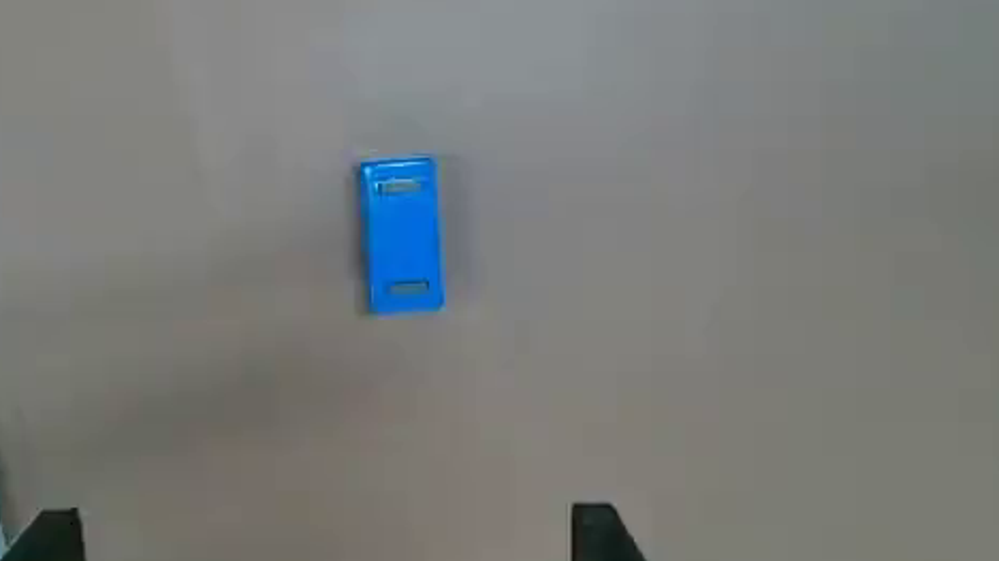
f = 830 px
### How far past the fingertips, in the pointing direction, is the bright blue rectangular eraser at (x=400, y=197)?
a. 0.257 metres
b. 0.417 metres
b

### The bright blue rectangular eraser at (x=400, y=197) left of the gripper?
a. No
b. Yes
a

